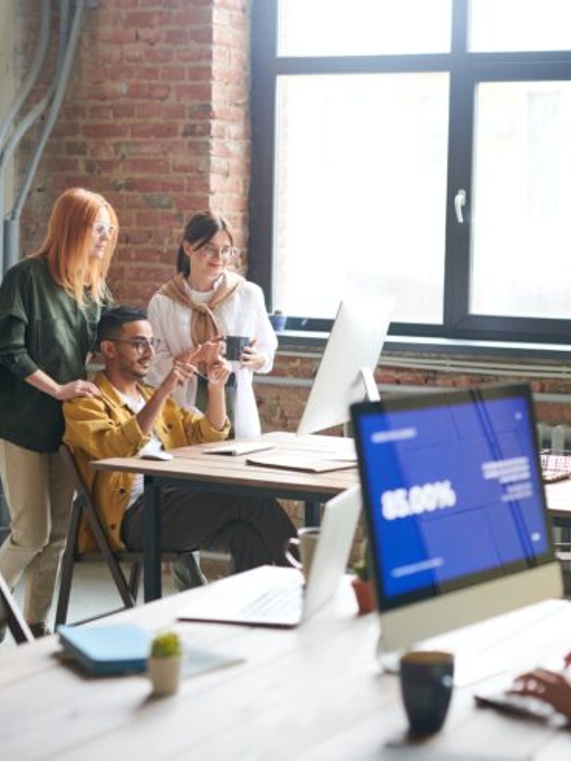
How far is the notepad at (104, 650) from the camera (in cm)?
241.4
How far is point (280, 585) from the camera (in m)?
2.69
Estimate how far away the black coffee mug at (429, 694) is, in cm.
210.9
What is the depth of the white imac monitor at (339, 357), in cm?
417.6
